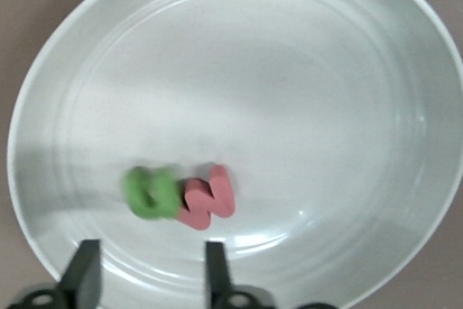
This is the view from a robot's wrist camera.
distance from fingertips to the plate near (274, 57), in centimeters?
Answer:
Estimated at 9.8 cm.
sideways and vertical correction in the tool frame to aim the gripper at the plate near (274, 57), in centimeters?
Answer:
It's 5.0 cm to the right and 7.9 cm up in the gripper's frame.
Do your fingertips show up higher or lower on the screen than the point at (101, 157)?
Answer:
The fingertips are lower in the 2D image.
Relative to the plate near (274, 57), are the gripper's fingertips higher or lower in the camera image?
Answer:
The gripper's fingertips are lower in the camera image.
